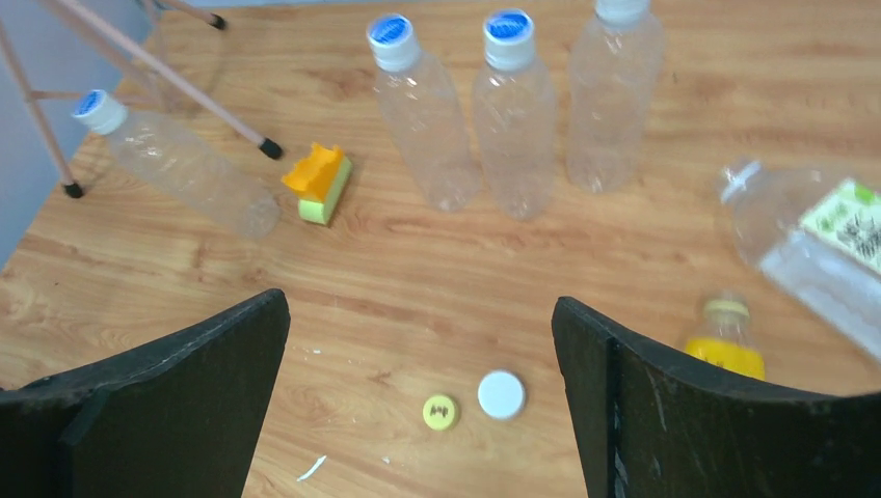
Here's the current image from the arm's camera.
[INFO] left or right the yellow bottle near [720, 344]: Right.
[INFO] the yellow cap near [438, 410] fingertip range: 26.6 cm.
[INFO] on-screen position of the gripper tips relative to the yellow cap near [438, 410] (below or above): Above.
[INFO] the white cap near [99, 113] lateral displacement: Left 26.2 cm.
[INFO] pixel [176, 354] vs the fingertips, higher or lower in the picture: Lower.
